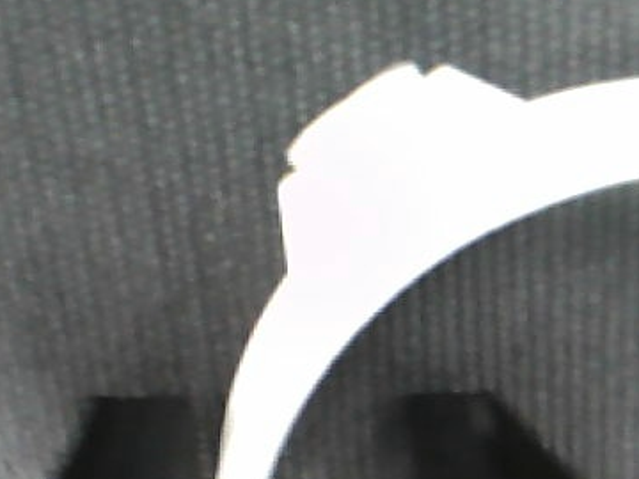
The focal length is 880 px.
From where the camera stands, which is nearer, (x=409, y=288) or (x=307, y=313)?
(x=307, y=313)

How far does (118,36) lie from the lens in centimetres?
10.8

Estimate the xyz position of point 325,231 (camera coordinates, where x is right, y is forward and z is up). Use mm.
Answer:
(1, 99, 1)

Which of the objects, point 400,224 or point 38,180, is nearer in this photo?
point 400,224

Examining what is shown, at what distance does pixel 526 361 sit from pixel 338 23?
0.173 feet

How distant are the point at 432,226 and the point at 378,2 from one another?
31mm

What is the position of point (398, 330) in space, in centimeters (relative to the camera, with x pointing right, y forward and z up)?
(1.1, 12.2, -1.3)

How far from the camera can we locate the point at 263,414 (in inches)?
4.01

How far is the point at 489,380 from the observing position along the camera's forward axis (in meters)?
0.124

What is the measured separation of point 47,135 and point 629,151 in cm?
7.1

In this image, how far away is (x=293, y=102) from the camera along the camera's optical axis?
111mm

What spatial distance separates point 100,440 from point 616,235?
0.069 metres

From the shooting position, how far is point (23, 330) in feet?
0.405

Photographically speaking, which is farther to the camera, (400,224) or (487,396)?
(487,396)

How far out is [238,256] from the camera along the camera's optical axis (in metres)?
0.118

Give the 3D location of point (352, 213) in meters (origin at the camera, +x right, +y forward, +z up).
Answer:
(0.004, 0.095, 0.003)

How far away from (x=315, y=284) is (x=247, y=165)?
0.024 m

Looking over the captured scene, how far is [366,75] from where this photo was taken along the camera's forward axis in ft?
0.359

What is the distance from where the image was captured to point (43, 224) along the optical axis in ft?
0.386

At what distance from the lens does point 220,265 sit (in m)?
0.119

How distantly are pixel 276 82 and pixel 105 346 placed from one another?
1.77 inches
